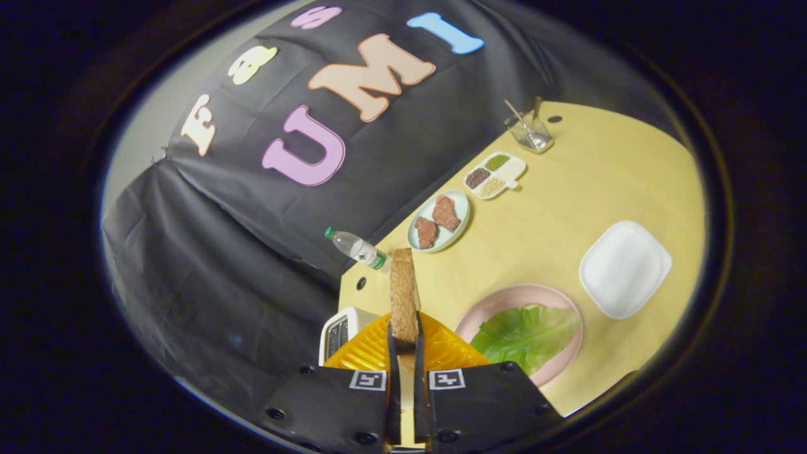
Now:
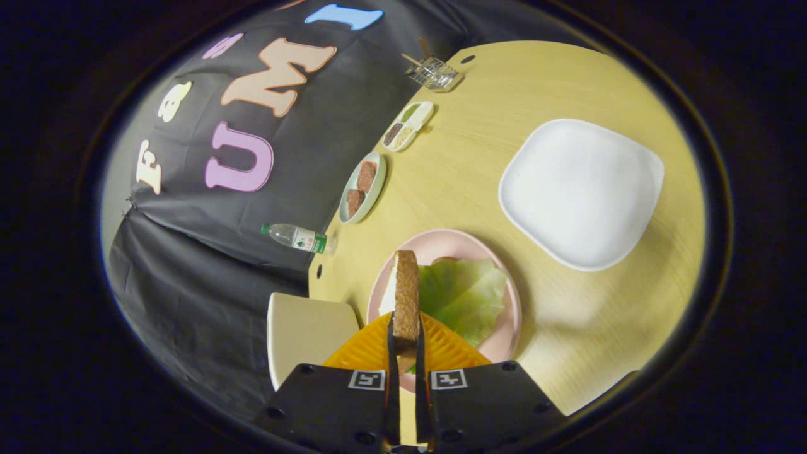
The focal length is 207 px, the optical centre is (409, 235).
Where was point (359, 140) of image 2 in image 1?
[430, 168]
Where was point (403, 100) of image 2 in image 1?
[484, 142]
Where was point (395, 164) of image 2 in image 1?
[478, 210]
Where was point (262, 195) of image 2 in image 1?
[318, 192]
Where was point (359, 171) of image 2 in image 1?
[434, 202]
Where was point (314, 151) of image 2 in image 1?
[387, 167]
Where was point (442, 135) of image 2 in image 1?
[531, 199]
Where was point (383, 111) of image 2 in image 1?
[460, 146]
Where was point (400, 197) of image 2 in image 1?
[483, 243]
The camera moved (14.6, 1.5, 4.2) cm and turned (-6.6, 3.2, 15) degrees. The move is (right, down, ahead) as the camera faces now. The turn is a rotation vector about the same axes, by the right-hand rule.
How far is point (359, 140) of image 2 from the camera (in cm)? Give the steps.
In image 1: (430, 168)
Lens distortion: too large to triangulate
Estimated depth ≈ 68.0 cm
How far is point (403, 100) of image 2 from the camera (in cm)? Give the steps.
In image 1: (484, 142)
Lens distortion: too large to triangulate
Estimated depth ≈ 61.1 cm
